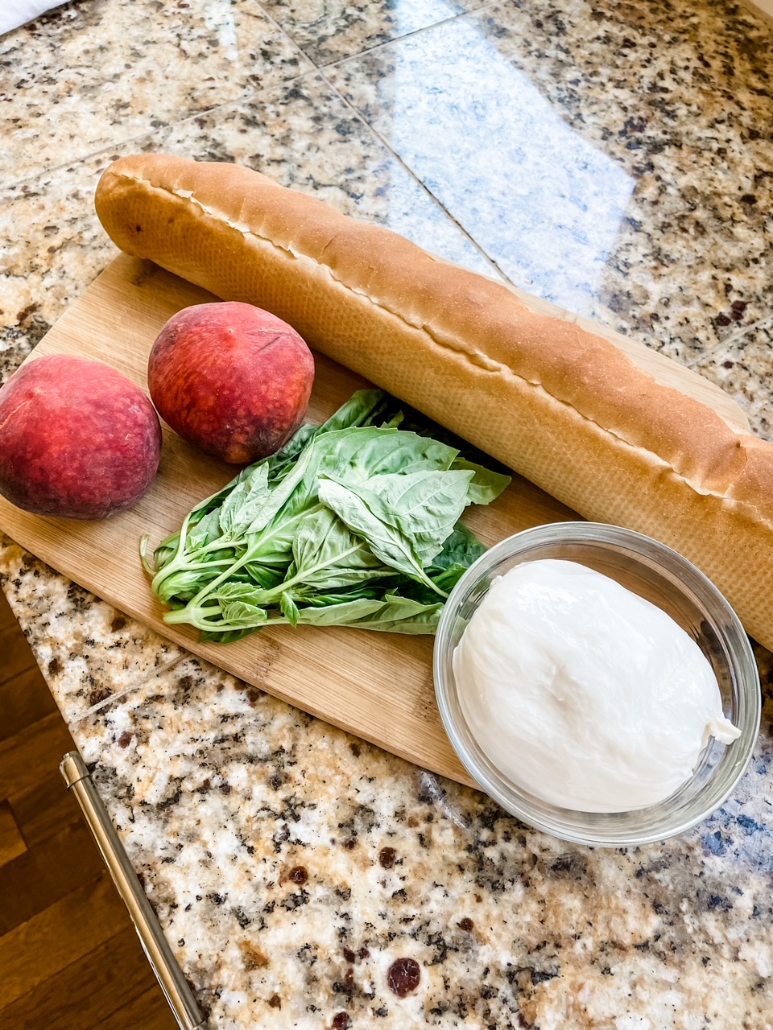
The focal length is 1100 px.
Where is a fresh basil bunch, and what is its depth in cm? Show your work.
Pixel: (330, 532)
Edge pixels: (154, 591), (500, 473)
Span in pixels = sqrt((500 - 154)^2 + (591 - 473)^2) = 366 px
True span: about 15.4 cm
Distance = focal length * true span / span in pixels = 1100 * 15.4 / 366 = 46.3 cm
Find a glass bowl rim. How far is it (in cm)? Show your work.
Pixel: (634, 552)
Edge pixels: (498, 543), (705, 817)
Span in pixels = sqrt((705 - 498)^2 + (817 - 543)^2) = 343 px
True span: about 14.0 cm
Distance = focal length * true span / span in pixels = 1100 * 14.0 / 343 = 44.9 cm
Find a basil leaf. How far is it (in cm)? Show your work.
Pixel: (418, 506)
Edge pixels: (320, 489), (460, 513)
Span in pixels = sqrt((460 - 320)^2 + (513 - 489)^2) = 142 px
True span: about 6.0 cm
Distance = focal length * true span / span in pixels = 1100 * 6.0 / 142 = 46.5 cm
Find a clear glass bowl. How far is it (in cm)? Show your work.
Pixel: (669, 596)
Edge pixels: (533, 529), (694, 825)
Span in pixels = sqrt((694 - 533)^2 + (825 - 529)^2) = 337 px
True span: about 13.9 cm
Distance = focal length * true span / span in pixels = 1100 * 13.9 / 337 = 45.4 cm
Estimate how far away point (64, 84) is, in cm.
63.4
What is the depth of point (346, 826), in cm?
44.4
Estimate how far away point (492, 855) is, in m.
0.442
